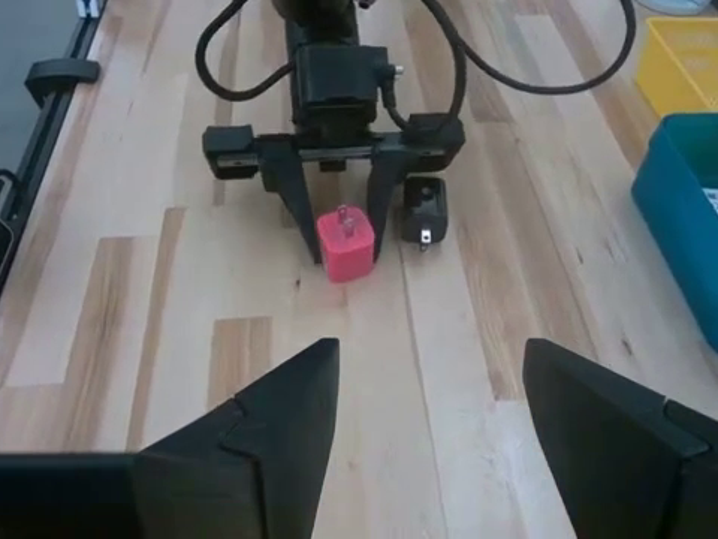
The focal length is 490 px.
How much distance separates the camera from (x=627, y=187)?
0.41 m

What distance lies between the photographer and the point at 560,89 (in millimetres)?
454

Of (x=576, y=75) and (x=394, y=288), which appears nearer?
(x=394, y=288)

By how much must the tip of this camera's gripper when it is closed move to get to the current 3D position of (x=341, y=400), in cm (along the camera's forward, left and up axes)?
(19.4, 2.7, -6.2)

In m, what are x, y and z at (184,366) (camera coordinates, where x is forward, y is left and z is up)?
(0.313, 0.110, -0.061)

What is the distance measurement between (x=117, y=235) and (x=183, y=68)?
0.675 feet

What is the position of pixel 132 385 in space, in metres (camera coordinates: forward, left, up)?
(0.305, 0.139, -0.072)

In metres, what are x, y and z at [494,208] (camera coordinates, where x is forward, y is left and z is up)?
(0.392, -0.112, 0.050)

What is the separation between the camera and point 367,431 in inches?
11.49

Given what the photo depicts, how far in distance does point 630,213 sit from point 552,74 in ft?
0.62

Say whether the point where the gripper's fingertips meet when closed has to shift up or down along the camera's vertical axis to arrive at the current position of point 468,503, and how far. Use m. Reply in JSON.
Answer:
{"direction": "down", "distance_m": 0.114}

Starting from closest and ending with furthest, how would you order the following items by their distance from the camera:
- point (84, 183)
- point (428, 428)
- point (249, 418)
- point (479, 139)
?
point (249, 418)
point (428, 428)
point (84, 183)
point (479, 139)

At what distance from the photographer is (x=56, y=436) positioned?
0.29 m

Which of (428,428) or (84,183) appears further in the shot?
(84,183)

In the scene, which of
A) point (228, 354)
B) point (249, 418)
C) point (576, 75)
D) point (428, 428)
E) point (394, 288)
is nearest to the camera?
point (249, 418)

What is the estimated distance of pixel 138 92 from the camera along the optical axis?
1.512ft

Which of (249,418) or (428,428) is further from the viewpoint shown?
(428,428)

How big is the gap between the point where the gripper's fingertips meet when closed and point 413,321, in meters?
0.23

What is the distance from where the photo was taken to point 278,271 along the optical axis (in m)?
0.35

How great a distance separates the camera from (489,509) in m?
0.27

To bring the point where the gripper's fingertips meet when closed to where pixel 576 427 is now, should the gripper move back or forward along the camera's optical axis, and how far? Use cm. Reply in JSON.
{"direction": "back", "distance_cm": 2.8}

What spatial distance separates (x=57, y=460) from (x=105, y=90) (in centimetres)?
50.7

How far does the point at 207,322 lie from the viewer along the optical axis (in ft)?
1.08

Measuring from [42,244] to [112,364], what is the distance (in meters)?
0.12

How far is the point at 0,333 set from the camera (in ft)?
1.06

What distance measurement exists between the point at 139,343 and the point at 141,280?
0.05 meters

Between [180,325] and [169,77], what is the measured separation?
0.893ft
